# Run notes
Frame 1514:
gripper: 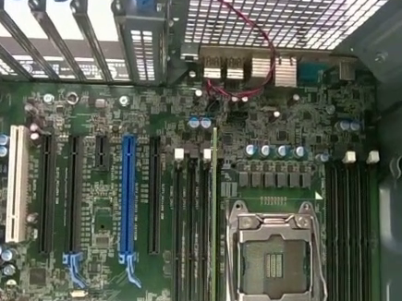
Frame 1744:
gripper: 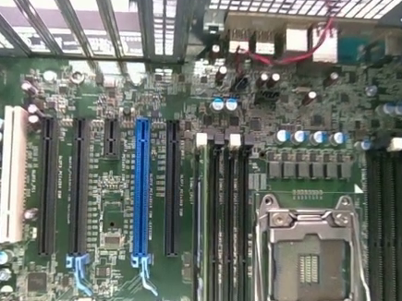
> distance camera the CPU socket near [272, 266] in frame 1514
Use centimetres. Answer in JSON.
{"value_cm": 28.4}
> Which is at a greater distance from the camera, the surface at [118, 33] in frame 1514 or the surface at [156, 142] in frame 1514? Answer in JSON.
{"value": "surface at [156, 142] in frame 1514"}
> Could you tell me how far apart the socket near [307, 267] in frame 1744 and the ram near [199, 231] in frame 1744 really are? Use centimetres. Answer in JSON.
{"value_cm": 7.9}
